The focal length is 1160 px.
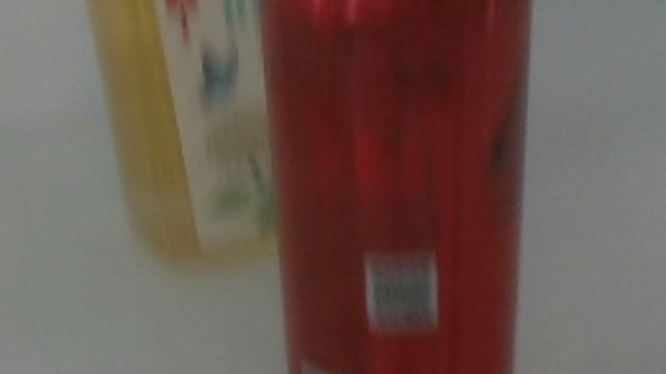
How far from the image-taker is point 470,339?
0.843ft

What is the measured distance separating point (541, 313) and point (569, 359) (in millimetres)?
28

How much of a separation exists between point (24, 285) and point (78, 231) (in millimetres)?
46

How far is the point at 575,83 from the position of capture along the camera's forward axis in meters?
0.56

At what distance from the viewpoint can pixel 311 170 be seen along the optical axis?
23.7 cm

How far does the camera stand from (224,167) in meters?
0.39

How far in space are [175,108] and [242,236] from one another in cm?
5.4

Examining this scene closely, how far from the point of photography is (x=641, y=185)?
0.46 metres

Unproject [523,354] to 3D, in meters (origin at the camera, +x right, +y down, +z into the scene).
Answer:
(0.059, 0.052, 0.362)

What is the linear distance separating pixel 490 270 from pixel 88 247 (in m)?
0.24

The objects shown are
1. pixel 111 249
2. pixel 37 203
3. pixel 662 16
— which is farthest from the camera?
pixel 662 16

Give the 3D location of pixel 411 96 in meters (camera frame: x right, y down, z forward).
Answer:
(0.015, -0.017, 0.222)

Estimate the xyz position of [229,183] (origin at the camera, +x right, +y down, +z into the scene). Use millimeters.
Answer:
(-35, -1, 393)

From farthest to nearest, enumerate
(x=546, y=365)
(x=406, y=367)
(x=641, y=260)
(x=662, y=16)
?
(x=662, y=16) → (x=641, y=260) → (x=546, y=365) → (x=406, y=367)

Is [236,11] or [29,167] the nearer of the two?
[236,11]

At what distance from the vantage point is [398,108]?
0.22 metres

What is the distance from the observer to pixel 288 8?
22.4 centimetres

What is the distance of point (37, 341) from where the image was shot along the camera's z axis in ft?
1.27

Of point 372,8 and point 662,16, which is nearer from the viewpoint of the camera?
point 372,8

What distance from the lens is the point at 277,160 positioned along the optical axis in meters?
0.25

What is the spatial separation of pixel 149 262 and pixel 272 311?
0.06 metres

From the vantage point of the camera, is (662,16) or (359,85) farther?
(662,16)
